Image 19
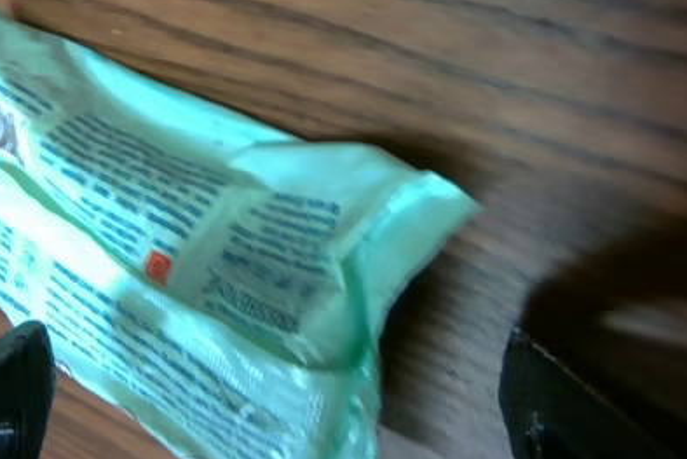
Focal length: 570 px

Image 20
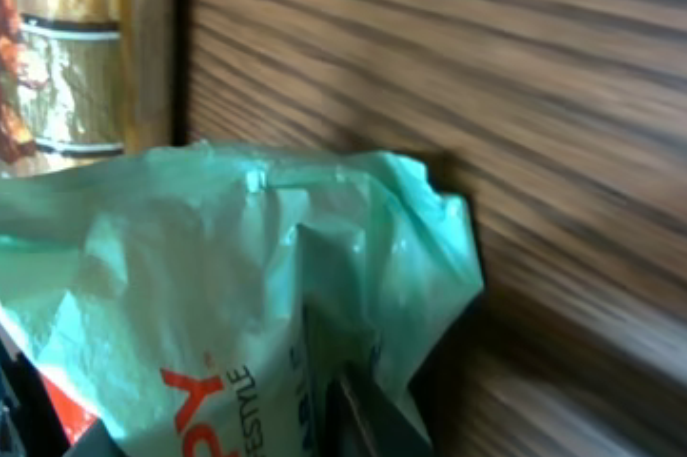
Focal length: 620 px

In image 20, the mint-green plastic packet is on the left.
